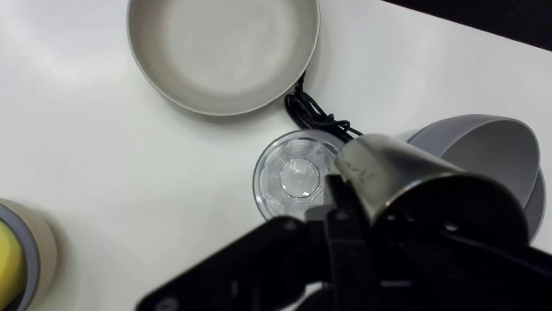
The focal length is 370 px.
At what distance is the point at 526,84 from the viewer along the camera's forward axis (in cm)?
45.4

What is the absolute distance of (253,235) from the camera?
11.5 cm

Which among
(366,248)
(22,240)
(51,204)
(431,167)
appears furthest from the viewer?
(51,204)

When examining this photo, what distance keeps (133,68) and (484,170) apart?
444 millimetres

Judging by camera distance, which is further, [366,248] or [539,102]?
[539,102]

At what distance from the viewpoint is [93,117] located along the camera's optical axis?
46.6 cm

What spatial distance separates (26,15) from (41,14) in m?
0.020

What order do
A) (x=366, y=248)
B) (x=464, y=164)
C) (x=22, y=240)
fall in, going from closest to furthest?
(x=366, y=248) → (x=22, y=240) → (x=464, y=164)

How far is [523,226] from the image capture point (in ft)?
0.442

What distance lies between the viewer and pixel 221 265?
101 mm

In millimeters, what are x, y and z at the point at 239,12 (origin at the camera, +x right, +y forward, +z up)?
(-45, 459, 176)

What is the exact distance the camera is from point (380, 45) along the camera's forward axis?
46.0 cm

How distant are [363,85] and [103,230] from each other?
371mm

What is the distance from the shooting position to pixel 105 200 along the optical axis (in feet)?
1.517

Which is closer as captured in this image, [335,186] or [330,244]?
[330,244]

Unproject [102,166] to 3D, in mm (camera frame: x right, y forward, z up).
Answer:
(-217, 464, -13)

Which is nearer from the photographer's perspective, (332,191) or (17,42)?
(332,191)

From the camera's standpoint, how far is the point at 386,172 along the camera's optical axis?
5.56 inches

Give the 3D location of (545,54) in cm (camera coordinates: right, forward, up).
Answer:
(33.4, 45.5, 12.5)

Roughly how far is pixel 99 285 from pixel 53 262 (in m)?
0.065

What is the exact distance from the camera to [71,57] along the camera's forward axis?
0.470m

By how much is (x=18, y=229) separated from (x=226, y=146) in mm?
232

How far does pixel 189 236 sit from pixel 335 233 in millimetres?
374
